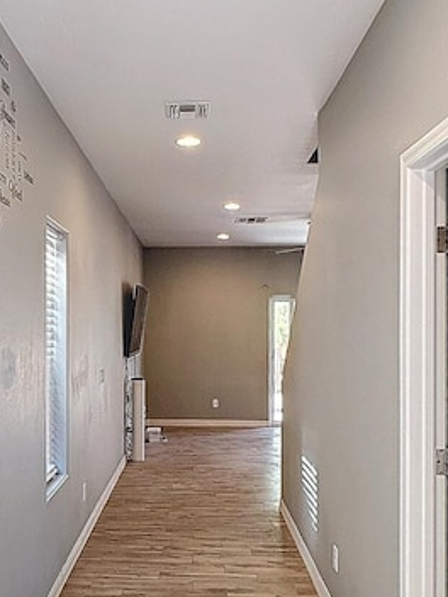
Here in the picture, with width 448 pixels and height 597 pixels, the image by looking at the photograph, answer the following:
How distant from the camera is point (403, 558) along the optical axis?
2.48 meters

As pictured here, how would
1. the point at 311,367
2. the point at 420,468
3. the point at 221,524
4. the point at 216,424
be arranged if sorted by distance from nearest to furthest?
the point at 420,468
the point at 311,367
the point at 221,524
the point at 216,424

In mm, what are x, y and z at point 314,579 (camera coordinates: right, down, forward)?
(528, 1644, 4353)

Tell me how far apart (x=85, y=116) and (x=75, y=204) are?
71 cm

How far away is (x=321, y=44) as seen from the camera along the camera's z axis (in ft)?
11.0

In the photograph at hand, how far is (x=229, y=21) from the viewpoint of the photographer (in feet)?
10.1

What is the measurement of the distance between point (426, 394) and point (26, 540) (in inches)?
74.4

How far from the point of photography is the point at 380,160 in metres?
2.95

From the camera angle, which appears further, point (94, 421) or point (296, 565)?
point (94, 421)

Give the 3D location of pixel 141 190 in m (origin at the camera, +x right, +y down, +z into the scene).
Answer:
(-0.71, -0.88, 6.61)

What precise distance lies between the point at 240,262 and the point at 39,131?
25.3ft

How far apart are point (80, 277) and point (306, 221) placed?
4009 mm

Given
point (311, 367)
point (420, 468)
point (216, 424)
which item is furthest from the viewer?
point (216, 424)

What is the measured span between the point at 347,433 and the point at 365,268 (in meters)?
0.79

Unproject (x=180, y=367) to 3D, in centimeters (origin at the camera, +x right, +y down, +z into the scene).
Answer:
(-66, 106, 1135)

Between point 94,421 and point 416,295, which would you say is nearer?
point 416,295

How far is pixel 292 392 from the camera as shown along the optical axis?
5722 millimetres

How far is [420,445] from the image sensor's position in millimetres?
2466

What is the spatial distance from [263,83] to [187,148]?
134 centimetres

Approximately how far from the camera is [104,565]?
4.63 m

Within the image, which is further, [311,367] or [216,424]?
[216,424]

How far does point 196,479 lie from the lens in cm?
741

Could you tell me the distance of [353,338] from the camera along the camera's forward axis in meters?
3.39
